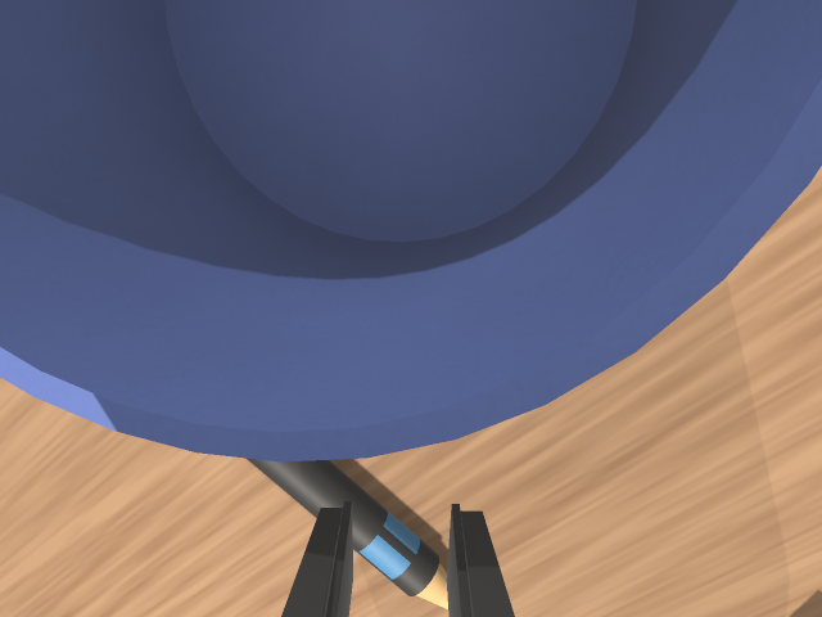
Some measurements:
> Looking at the image, does the surface at x=203, y=135 sit to the right of the end effector? (Y/N)
N
> Work out how far the gripper fingertips are from the surface at x=61, y=115.
roughly 7.5 cm
> You're looking through the wrist camera. How would you move to aim straight at the surface at x=821, y=581?
9.6 cm to the right, then 4.8 cm down
> How much farther forward along the gripper's pointing direction is the surface at x=203, y=135 than the fingertips?
roughly 5.4 cm
> Along the approach vector, what's the offset from the TCP to the surface at x=821, y=581?
roughly 3.7 cm
